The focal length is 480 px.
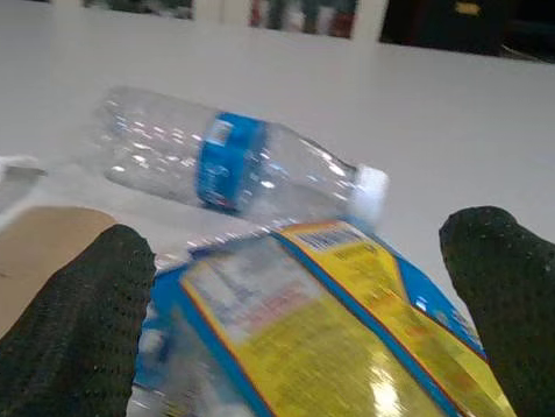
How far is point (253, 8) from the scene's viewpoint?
1012mm

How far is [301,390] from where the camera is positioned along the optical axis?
0.413 feet

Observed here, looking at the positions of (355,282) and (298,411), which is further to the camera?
(355,282)

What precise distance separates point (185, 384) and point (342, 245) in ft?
0.244

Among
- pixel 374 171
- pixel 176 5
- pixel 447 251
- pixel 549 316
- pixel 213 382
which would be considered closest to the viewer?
pixel 549 316

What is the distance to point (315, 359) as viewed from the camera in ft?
0.433

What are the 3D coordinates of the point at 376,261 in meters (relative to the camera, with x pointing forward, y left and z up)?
(0.172, -0.036, -0.019)

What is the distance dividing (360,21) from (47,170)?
2.965 ft

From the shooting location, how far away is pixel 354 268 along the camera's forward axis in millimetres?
165

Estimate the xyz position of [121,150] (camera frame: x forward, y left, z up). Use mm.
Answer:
(243, 82, 30)

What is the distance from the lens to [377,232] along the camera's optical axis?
0.875 feet

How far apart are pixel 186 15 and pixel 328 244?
3.141ft

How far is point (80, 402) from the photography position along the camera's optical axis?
0.064 m

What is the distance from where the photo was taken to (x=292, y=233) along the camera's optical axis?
0.181 m

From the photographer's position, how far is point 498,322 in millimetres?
84

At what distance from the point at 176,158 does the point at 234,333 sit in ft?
0.389

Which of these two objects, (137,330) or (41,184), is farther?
(41,184)
